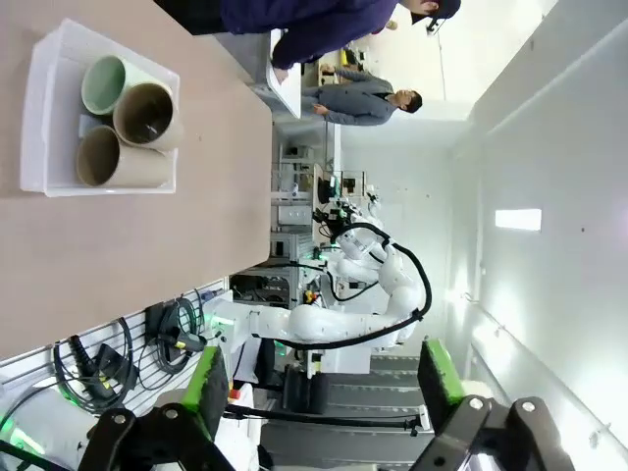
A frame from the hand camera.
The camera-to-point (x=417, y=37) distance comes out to 419 cm.
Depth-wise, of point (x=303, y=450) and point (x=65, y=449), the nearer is point (x=65, y=449).
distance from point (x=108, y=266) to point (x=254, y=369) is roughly 209 cm
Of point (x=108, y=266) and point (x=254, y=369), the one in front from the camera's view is point (x=108, y=266).
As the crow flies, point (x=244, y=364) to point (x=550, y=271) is 244 cm.
